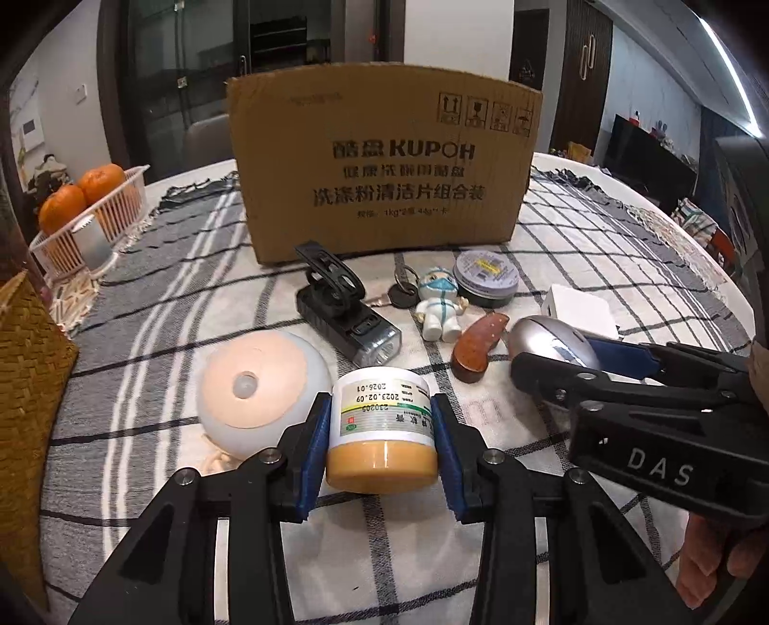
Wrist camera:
Which way would a fan aimed from the round peach night light at (262, 390) at the orange lid push the air, left or right as seen by the camera?
right
If the orange lid were knocked directly away from the round peach night light at (262, 390), would it slide toward the left or right edge of the picture?
right
If I tell someone to run a cable straight from the camera to one object, which needs less cable, the doll keychain or the round peach night light at (262, 390)?
the round peach night light
